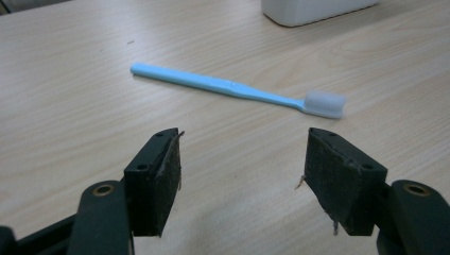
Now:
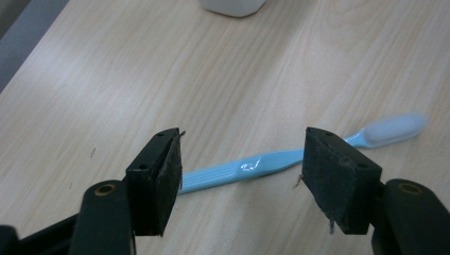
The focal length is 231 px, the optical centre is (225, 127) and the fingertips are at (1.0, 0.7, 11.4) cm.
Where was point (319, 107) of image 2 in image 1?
[291, 82]
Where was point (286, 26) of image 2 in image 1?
[304, 41]
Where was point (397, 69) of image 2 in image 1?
[352, 87]
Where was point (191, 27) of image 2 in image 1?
[245, 17]
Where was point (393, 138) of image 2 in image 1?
[322, 109]
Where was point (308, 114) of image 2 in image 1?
[281, 82]
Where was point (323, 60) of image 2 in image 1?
[312, 64]
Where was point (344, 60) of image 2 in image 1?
[324, 69]
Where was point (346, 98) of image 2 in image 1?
[310, 85]
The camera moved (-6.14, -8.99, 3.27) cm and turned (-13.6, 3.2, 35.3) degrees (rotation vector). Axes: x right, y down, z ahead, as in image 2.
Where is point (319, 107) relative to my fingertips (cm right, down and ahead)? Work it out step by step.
In image 1: (291, 82)
Lens distortion: small
With the camera's turn undone = (291, 82) rotated by (13.6, -3.2, -35.3) degrees = (225, -4)
Parallax in y = -4 − 107 = -111 px
Pixels from centre = -4 − 127 = -131 px
Depth = (focal length × move down − pixels from centre × move ahead) / parallax = (231 × (-8.99) − (-131) × 3.27) / (-111) = (-2076.69 − (-428.37)) / (-111) = -1648.32 / (-111) = 14.8 cm
Right of the camera = (x − centre x) × depth / focal length = (319 − 225) × 14.8 / 231 = 6.0 cm
Down from the camera = (y − centre y) × depth / focal length = (107 − 127) × 14.8 / 231 = -1.3 cm
Offset = (right, down, depth) − fingertips = (6.0, -1.3, 14.8) − (1.0, 0.7, 11.4) = (5.0, -2.0, 3.4) cm
Between the fingers? no
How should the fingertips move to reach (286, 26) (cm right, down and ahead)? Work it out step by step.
In image 1: (304, 41)
Lens distortion: small
With the camera's turn undone = (304, 41) rotated by (13.6, -3.2, -35.3) degrees = (211, -56)
Parallax in y = -56 − 26 = -82 px
Pixels from centre = -56 − 127 = -183 px
Depth = (focal length × move down − pixels from centre × move ahead) / parallax = (231 × (-8.99) − (-183) × 3.27) / (-82) = (-2076.69 − (-598.41)) / (-82) = -1478.28 / (-82) = 18.0 cm
Right of the camera = (x − centre x) × depth / focal length = (286 − 225) × 18.0 / 231 = 4.8 cm
Down from the camera = (y − centre y) × depth / focal length = (26 − 127) × 18.0 / 231 = -7.9 cm
Offset = (right, down, depth) − fingertips = (4.8, -7.9, 18.0) − (1.0, 0.7, 11.4) = (3.8, -8.6, 6.6) cm
Between the fingers? no
